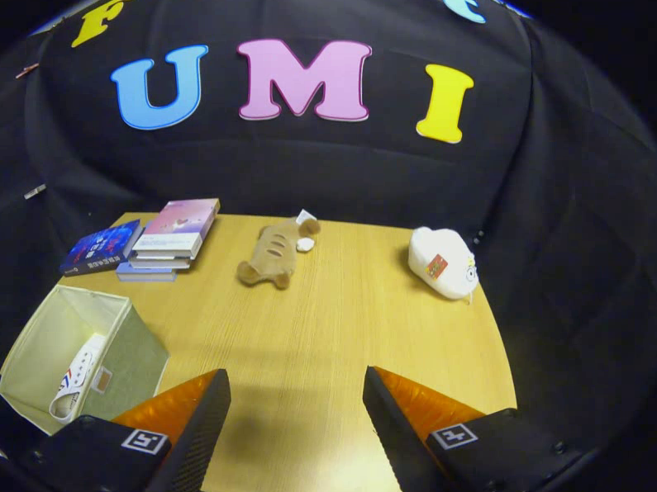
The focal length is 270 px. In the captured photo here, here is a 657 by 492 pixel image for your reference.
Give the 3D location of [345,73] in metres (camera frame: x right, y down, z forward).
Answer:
(0.062, -0.546, 0.601)

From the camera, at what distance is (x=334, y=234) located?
0.762m

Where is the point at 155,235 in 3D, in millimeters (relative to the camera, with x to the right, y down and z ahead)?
(-401, -37, 544)

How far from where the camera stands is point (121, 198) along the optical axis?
0.857 m

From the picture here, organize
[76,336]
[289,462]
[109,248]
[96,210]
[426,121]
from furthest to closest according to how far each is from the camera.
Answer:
[96,210] → [426,121] → [109,248] → [76,336] → [289,462]

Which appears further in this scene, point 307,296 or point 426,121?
point 426,121

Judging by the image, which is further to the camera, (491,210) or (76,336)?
(491,210)

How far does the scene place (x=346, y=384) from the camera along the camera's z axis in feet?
1.221

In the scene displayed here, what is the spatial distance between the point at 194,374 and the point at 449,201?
92.7 cm

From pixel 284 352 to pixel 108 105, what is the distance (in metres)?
1.064

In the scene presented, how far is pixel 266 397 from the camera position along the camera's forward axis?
34.1 cm

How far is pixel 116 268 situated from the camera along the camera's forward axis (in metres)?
0.514

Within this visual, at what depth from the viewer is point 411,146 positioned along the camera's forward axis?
0.751 metres

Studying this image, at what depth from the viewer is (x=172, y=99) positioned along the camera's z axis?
0.615 m

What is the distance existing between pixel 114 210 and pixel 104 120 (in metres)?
0.458

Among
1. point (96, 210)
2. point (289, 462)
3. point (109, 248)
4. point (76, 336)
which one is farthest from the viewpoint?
point (96, 210)

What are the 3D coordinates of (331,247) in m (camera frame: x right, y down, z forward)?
(0.009, 0.003, 0.705)

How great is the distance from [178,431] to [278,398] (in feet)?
1.099

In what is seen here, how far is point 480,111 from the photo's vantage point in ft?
2.172

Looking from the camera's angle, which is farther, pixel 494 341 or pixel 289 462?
pixel 494 341

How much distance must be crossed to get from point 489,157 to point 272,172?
0.733 m

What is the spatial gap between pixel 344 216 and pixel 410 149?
0.340 m

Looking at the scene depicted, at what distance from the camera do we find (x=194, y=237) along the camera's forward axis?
0.544 m
